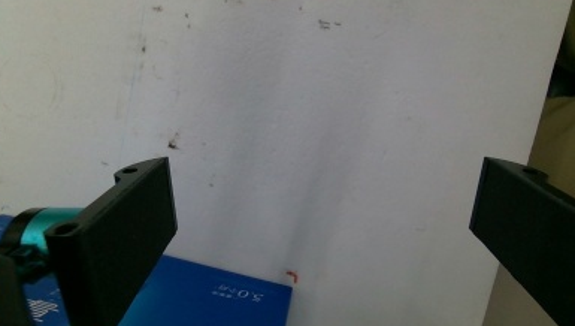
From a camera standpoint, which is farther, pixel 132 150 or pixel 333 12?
pixel 132 150

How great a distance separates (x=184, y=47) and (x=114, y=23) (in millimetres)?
58

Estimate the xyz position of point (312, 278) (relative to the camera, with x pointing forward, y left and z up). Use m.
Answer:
(0.247, -0.019, -0.088)

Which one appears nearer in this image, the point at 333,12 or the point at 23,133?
the point at 333,12

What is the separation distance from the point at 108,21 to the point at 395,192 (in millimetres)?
252

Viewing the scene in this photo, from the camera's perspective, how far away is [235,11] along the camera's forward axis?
0.239 metres

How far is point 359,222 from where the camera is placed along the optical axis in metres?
0.240

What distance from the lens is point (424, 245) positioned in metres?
0.237

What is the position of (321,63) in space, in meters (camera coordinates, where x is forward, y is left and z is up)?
(0.235, -0.025, 0.072)

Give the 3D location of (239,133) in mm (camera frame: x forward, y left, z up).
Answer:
(245, 36, 22)

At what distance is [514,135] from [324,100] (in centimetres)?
13.7

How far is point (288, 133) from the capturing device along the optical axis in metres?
0.241

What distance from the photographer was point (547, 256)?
0.069 meters

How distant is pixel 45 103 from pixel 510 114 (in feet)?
1.152

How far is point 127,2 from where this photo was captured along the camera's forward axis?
0.808 ft

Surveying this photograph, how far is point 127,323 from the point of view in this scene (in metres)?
0.179

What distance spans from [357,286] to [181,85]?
0.662 ft

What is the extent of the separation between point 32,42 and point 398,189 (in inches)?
11.96

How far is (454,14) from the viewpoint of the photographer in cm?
22.4

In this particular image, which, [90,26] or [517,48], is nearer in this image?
[517,48]

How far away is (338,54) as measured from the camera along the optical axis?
0.233 m
